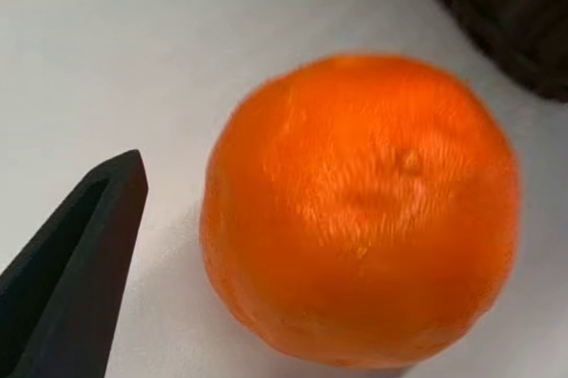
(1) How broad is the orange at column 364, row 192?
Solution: 7.0 cm
